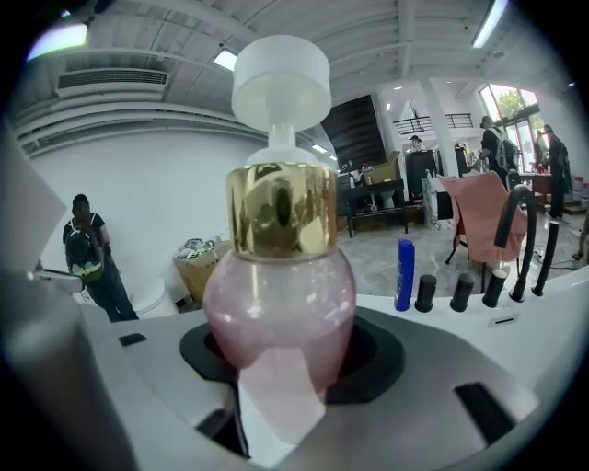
Can you tell how far the point at 420,201 is from the camera? It's roughly 6.7 ft from the lens.
Can you tell how far the point at 376,155 is from the camera? It's roughly 11.4 ft from the lens.
Can you tell how far the point at 409,174 is from the camera? It's roughly 6.9 ft from the lens.
Can you tell how far the point at 409,217 is from the camera? It's roughly 7.1 ft from the lens.
